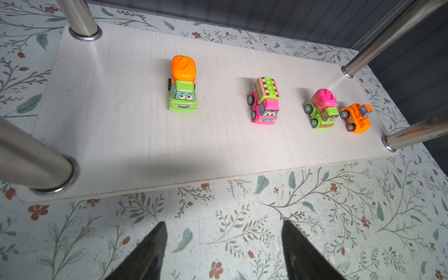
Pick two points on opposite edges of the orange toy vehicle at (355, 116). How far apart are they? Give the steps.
Real span: about 4.6 cm
Edge pixels: (355, 132), (356, 103)
Apparent span = sqrt((356 - 355)^2 + (132 - 103)^2) = 29 px
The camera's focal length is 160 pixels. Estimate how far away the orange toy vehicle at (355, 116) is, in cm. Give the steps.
Distance from the camera = focal length * real span / apparent span = 160 * 4.6 / 29 = 25.4 cm
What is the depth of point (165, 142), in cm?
16.1
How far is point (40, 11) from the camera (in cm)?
24.8
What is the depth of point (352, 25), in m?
0.51
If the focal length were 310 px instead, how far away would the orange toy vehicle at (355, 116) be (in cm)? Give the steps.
Distance from the camera = focal length * real span / apparent span = 310 * 4.6 / 29 = 49.2 cm
